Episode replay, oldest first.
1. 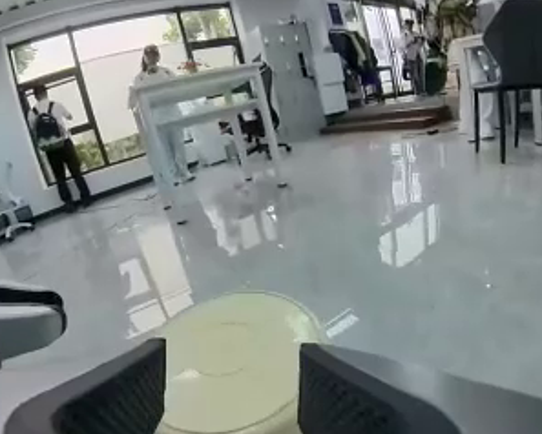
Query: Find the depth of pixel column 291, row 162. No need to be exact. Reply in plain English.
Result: Roughly 2.5 m.
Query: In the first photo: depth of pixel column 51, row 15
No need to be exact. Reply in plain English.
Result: The depth is 2.5 m.
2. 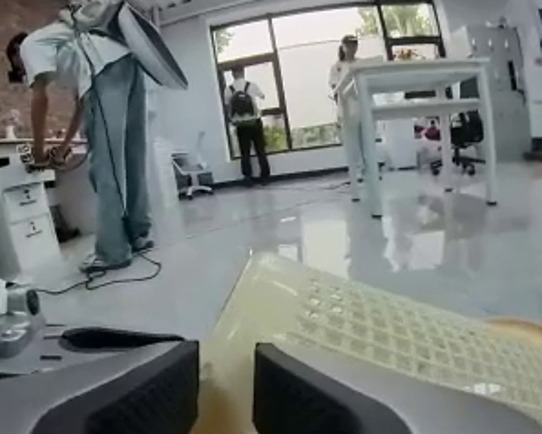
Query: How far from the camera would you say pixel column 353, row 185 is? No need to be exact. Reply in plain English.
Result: About 1.9 m from the camera.
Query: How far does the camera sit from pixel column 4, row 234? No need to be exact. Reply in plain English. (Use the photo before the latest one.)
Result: 2.3 m.
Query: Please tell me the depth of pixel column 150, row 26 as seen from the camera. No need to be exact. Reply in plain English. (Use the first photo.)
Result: Its depth is about 3.4 m.
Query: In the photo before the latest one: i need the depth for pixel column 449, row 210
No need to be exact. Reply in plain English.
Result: 1.0 m, roughly.
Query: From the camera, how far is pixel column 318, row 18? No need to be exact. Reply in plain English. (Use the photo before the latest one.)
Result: Roughly 4.5 m.
